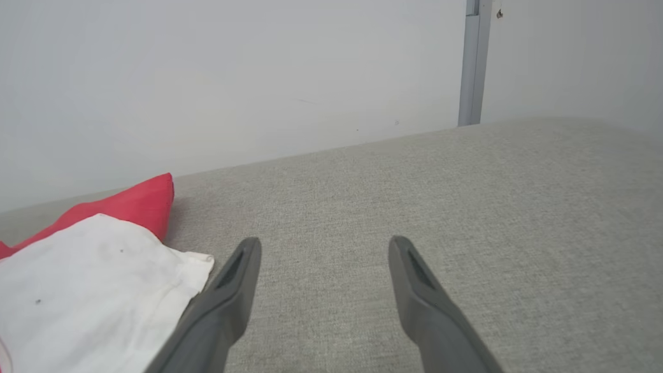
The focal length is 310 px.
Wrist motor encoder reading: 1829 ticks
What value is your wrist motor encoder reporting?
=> My wrist motor encoder is reporting 1829 ticks.
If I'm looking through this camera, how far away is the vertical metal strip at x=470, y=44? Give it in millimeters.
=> Depth: 488 millimeters.
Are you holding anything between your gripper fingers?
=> No, nothing is held.
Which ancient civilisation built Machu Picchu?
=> Machu Picchu was built by the Inca civilisation in the fifteenth century.
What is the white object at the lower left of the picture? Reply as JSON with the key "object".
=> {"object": "white cloth"}
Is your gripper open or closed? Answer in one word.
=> Open
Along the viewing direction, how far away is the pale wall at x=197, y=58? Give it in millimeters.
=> About 414 millimeters from the camera.
